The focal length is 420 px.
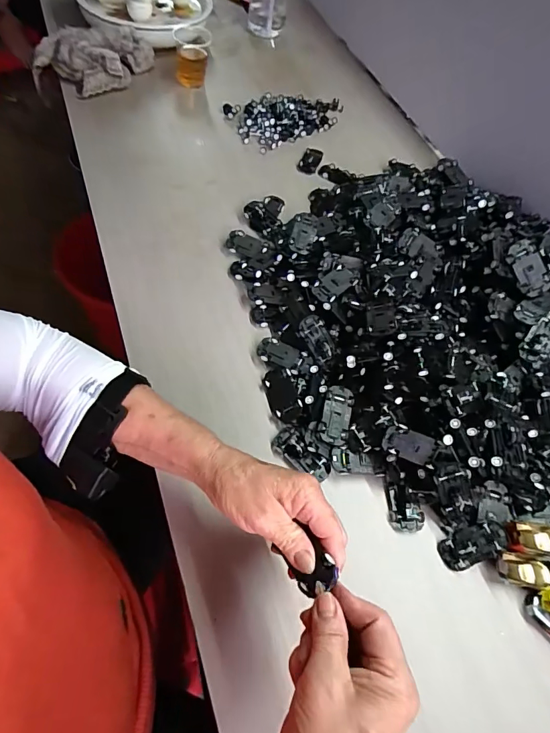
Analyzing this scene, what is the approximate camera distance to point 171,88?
2.469 ft

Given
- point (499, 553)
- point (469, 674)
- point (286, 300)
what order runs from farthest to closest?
point (286, 300)
point (499, 553)
point (469, 674)

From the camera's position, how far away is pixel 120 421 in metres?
0.344

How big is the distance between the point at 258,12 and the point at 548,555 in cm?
103.3

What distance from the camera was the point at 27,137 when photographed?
5.493 feet

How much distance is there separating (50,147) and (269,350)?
170.4 cm

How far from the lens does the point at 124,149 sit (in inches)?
25.94

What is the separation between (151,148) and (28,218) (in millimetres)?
1099

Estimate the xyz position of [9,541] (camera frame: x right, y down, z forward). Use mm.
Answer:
(-146, 96, 227)

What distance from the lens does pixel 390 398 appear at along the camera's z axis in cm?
44.9

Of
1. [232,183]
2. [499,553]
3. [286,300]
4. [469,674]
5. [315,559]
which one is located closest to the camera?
[315,559]

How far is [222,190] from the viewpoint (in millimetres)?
633

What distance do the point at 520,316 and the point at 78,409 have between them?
0.478 metres

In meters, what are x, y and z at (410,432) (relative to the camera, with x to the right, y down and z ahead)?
(0.133, 0.065, 0.424)

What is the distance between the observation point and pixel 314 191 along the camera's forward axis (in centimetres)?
64.6

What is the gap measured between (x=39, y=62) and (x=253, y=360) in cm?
68.6

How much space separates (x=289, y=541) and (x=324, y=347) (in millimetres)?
234

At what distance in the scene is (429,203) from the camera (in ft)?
1.885

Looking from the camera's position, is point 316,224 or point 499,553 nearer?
point 499,553

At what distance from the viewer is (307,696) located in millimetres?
243

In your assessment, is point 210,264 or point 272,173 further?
point 272,173

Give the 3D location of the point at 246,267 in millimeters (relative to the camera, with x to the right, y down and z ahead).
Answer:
(-37, -129, 544)

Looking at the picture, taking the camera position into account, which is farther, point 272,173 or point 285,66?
point 285,66
